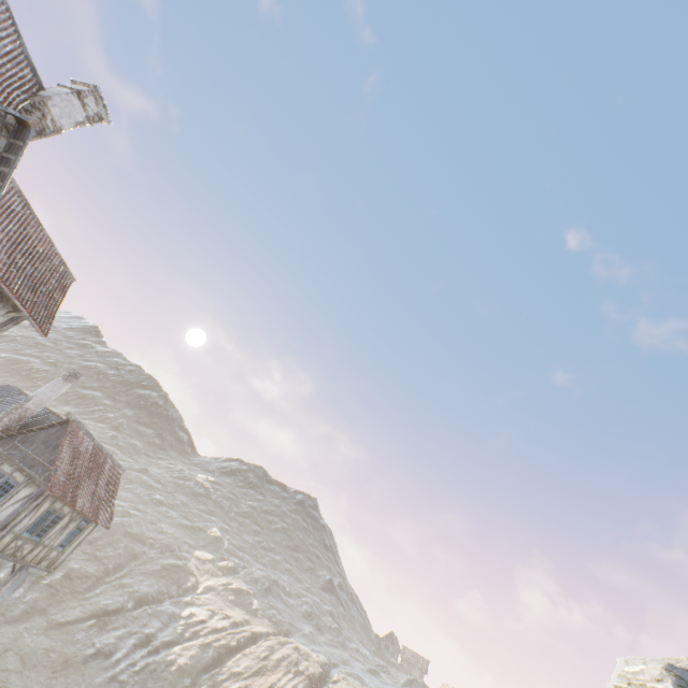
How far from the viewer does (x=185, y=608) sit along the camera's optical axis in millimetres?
42969

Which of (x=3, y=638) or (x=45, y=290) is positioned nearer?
(x=45, y=290)

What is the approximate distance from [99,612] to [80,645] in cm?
474

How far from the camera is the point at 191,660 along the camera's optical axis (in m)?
35.4

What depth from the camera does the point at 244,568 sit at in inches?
2591

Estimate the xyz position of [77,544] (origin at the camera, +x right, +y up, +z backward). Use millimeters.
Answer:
(-15735, -11857, -20344)

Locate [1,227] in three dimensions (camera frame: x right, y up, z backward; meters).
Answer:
(-12.49, 4.25, -12.55)

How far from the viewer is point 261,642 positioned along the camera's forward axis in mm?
43875

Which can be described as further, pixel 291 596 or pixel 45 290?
pixel 291 596

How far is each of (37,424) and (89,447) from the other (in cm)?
357

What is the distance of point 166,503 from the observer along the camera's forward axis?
70.6m

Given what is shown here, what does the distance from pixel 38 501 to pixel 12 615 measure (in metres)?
25.5

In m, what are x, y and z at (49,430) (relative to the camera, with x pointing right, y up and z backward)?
(-15.62, -4.60, -18.28)

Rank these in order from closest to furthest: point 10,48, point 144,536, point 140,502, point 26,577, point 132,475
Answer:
point 10,48, point 26,577, point 144,536, point 140,502, point 132,475

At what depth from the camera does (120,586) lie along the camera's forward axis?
132 feet

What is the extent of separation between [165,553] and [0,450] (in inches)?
1808

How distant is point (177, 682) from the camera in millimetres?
32531

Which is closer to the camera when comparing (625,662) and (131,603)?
(625,662)

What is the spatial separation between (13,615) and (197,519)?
45.7 m

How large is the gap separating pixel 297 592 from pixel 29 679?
52909 mm

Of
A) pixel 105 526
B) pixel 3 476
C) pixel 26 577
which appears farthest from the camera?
pixel 105 526

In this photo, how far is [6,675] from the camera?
2522 cm

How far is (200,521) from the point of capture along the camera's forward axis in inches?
2894
